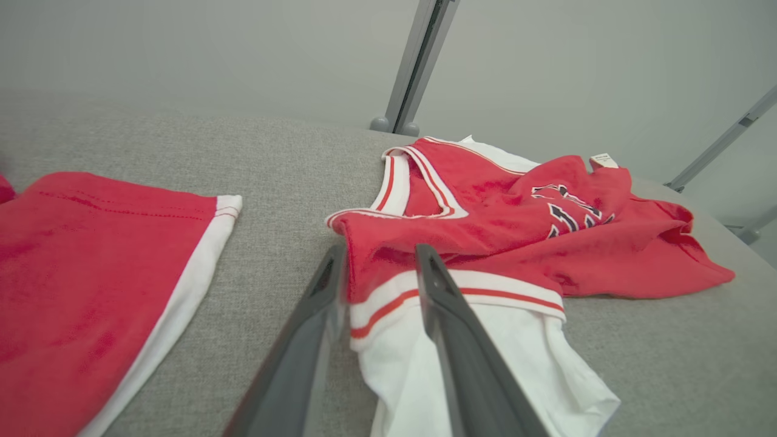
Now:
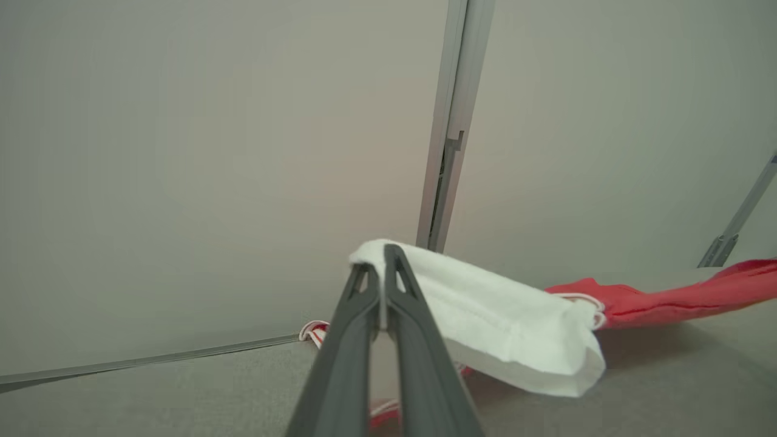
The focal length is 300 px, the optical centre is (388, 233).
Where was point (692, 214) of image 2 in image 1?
[666, 145]
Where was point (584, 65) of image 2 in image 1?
out of view
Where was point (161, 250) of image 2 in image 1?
[148, 30]
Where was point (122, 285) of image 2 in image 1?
[106, 62]
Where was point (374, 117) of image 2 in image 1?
out of view
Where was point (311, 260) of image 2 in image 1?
[296, 82]
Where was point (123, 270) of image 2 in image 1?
[108, 44]
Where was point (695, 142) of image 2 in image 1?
[694, 67]
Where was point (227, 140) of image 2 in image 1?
out of view
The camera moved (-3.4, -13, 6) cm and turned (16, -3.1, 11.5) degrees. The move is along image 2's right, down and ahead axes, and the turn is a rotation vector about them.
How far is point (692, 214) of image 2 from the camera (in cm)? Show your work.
Same point in image 1: (666, 145)
Lens distortion: too large to triangulate
Estimated depth ≈ 79.3 cm
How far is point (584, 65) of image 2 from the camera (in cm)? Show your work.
Same point in image 1: out of view, so can't triangulate
Estimated depth ≈ 50.6 cm
